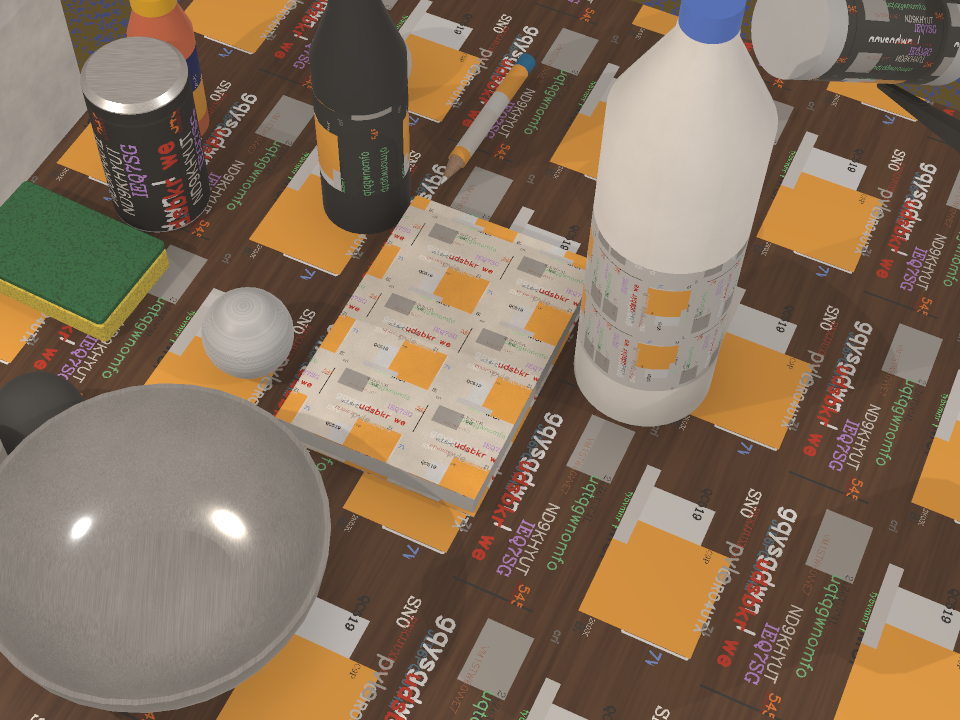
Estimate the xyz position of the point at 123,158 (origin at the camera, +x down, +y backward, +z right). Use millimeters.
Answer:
(-127, -968, -225)

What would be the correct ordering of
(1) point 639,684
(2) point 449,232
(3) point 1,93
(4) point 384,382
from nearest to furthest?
(1) point 639,684
(4) point 384,382
(2) point 449,232
(3) point 1,93

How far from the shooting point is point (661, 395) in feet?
3.033

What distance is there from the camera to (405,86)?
0.950m

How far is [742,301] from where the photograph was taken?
1.009 m

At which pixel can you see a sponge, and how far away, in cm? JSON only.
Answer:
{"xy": [75, 261], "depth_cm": 98.4}

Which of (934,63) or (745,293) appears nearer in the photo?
(934,63)

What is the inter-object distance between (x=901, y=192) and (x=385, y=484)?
0.422 meters

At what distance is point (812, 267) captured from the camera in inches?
40.41

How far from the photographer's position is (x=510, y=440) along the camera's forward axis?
94.2 centimetres

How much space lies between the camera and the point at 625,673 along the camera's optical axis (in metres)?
0.861

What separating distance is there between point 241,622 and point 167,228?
29.3 cm

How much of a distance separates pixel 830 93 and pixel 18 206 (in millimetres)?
576

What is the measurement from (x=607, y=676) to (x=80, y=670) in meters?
0.289

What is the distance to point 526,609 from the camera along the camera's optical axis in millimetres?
882

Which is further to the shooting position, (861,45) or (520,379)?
(520,379)

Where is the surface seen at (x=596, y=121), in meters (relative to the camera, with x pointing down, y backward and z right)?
(-0.170, -1.097, 0.083)

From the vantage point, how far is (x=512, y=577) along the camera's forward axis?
2.930ft

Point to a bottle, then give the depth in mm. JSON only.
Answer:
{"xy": [672, 217], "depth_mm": 788}
